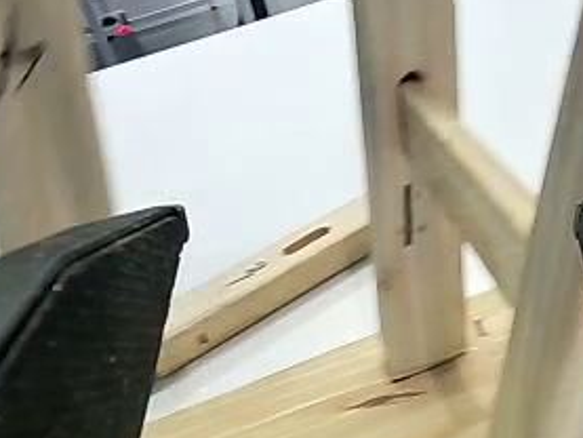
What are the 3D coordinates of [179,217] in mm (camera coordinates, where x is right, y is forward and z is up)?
(-18, 107, 0)

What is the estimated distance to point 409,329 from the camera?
26.5 cm

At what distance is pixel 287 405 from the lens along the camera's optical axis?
0.985 feet

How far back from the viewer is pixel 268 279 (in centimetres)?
35.7

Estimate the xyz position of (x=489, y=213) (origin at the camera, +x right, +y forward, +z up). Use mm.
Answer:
(48, 151, 1)

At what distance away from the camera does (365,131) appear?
8.55 inches

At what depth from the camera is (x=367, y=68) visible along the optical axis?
205 mm

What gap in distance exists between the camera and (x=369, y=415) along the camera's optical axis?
0.275 m

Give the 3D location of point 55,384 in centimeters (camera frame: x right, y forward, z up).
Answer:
(-2.3, 6.9, -1.7)

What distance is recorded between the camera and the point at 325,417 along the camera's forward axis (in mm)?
285

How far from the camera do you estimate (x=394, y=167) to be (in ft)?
0.724

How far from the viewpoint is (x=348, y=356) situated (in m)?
0.311
